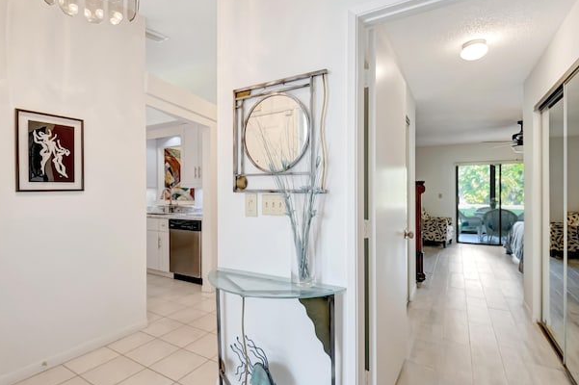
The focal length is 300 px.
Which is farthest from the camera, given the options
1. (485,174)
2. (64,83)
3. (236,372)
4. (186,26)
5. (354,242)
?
(485,174)

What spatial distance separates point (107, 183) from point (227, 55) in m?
1.52

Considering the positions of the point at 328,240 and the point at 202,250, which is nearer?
the point at 328,240

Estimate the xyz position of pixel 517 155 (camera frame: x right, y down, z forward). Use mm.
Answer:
(5293, -861, 6961)

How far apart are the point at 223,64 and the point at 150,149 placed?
12.8 ft

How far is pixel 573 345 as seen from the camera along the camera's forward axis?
2047 millimetres

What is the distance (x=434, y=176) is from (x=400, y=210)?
250 inches

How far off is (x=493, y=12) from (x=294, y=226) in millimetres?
1989

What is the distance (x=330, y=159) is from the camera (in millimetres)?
1435

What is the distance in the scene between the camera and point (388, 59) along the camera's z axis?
6.48ft

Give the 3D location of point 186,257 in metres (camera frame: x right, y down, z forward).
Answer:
(-1.40, 0.88, 4.01)

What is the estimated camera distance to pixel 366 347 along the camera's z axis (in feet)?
5.04

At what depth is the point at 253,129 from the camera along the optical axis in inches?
64.7

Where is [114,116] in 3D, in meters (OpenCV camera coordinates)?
(-1.48, -0.64, 2.48)

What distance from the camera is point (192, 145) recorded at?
4314 millimetres

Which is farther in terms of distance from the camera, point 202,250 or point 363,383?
point 202,250

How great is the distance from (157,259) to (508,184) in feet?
25.0

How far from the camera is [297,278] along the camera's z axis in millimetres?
1408

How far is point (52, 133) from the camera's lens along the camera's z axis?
6.89 ft

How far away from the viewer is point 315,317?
1.34m

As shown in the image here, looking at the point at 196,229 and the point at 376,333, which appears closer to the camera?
the point at 376,333

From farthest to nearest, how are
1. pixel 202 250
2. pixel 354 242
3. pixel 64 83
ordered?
pixel 202 250
pixel 64 83
pixel 354 242

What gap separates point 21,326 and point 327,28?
2.64m
